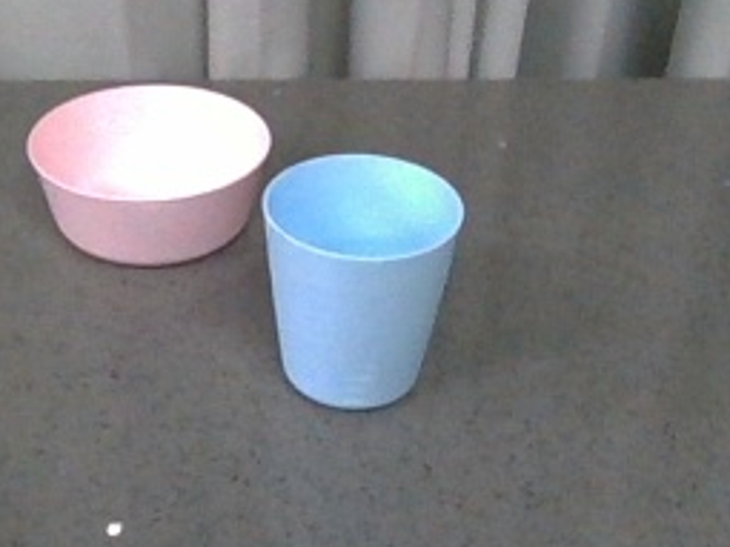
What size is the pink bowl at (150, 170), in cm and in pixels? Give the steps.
Actual size ≈ 11.4 cm
Edge pixels: (38, 174), (259, 174)
Size in pixels = 259 − 38 = 221 px
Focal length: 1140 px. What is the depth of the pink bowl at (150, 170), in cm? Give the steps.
Depth = focal length × actual size ÷ size in pixels = 1140 × 11.4 ÷ 221 = 58.8 cm
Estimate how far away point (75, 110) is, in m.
0.610
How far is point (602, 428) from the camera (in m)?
0.459
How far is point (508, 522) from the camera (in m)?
0.415
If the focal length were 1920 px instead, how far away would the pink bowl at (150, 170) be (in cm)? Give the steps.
Depth = focal length × actual size ÷ size in pixels = 1920 × 11.4 ÷ 221 = 99.0 cm
